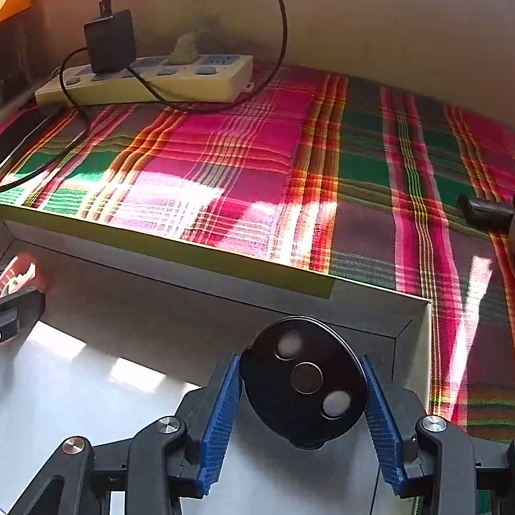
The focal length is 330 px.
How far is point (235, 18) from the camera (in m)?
0.28
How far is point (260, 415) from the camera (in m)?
0.11
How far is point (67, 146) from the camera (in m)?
0.21
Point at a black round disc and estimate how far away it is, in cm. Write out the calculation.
Position in the image: (303, 383)
Edges: (257, 335), (349, 428)
Apparent span = √((349 - 257)² + (428 - 335)²) = 131 px
Real span ≈ 4.5 cm
Depth = focal length · real span / apparent span = 330 · 4.5 / 131 = 11.3 cm
